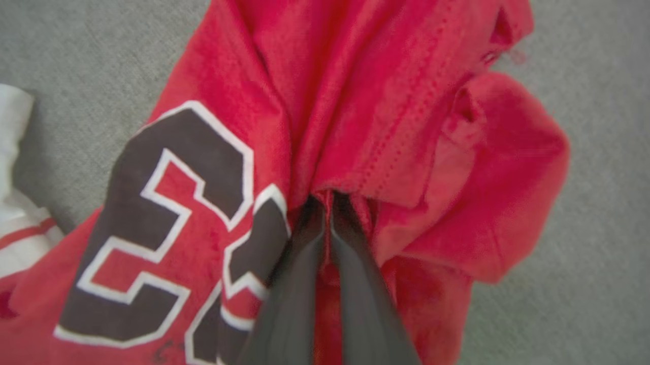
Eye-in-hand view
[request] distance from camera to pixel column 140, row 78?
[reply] The estimated depth of pixel column 140, row 78 from the camera is 0.086 m.
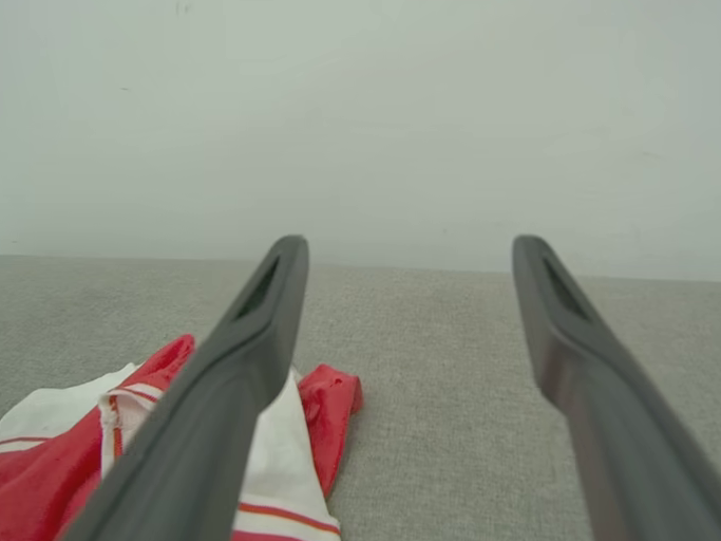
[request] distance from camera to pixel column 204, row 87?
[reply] The estimated depth of pixel column 204, row 87 from the camera is 0.650 m.
